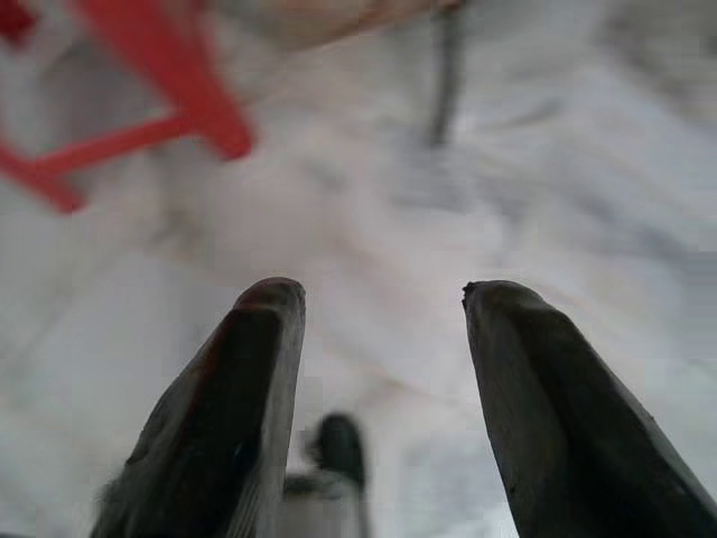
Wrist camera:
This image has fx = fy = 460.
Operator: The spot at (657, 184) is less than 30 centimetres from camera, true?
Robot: No
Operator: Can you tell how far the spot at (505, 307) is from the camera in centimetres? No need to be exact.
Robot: 8
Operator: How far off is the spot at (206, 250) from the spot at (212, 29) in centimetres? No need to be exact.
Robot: 40
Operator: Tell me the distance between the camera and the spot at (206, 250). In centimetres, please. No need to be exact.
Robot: 76
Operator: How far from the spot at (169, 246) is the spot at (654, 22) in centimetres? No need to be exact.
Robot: 89
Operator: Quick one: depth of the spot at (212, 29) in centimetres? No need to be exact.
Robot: 80
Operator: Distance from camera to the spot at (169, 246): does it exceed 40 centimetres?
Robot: Yes
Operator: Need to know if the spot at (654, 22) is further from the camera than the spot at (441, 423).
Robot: Yes
